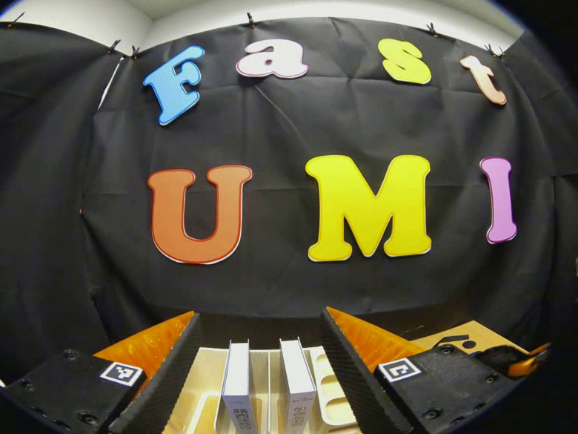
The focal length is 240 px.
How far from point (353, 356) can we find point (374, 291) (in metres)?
0.569

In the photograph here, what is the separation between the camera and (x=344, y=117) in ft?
2.167

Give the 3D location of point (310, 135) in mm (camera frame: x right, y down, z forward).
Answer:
(69, -274, 659)

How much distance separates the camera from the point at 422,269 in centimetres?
57.0

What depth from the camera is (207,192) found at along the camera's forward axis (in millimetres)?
651

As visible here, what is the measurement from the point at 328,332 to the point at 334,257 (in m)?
0.496

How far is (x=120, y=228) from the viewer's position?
2.054 ft

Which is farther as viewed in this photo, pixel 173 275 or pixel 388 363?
pixel 173 275

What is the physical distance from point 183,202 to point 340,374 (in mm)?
658

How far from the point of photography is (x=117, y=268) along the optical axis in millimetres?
608

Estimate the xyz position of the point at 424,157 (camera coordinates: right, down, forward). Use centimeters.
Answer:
(41.8, -19.9, 60.8)

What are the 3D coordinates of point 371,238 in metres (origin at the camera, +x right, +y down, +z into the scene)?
(0.226, 0.066, 0.611)

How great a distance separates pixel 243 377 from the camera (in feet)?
0.770

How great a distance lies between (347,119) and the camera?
65.9cm

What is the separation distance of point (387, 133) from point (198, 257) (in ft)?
2.306

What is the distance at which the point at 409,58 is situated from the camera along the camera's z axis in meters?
0.647

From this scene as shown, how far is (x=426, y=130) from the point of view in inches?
24.34

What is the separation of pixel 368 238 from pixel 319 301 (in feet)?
0.772

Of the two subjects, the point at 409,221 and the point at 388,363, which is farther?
the point at 409,221

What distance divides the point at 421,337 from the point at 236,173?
78.6 cm
